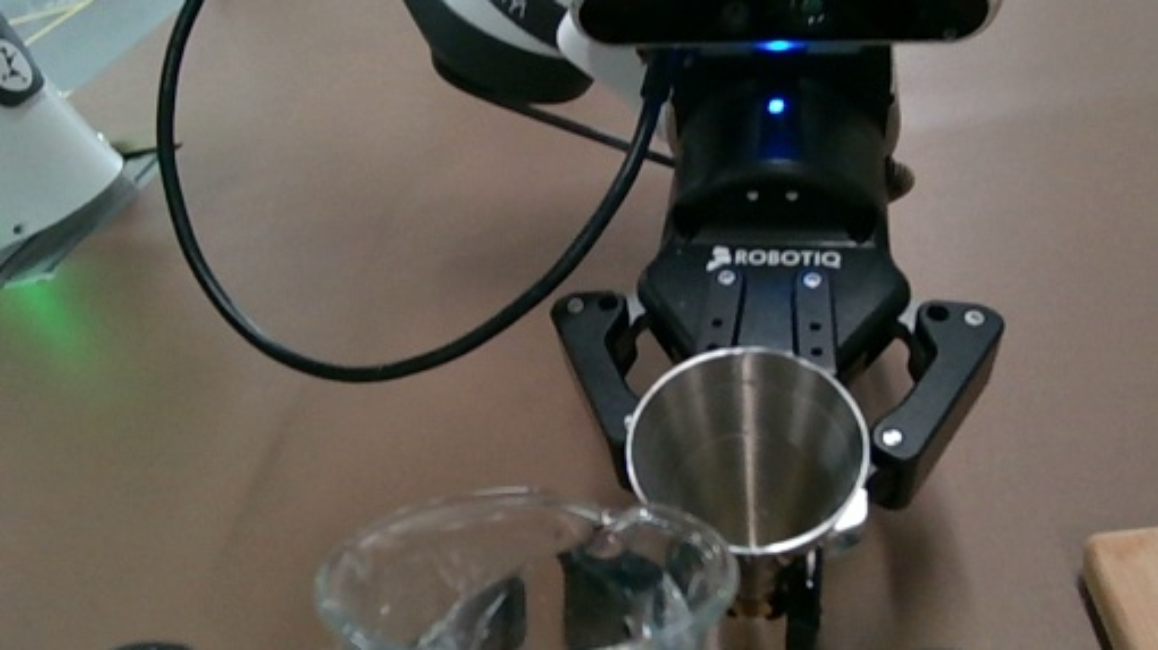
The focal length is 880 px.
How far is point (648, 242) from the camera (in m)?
0.486
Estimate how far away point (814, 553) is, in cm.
17.3
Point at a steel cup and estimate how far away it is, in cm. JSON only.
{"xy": [754, 451], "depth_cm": 18.8}
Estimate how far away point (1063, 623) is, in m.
0.272
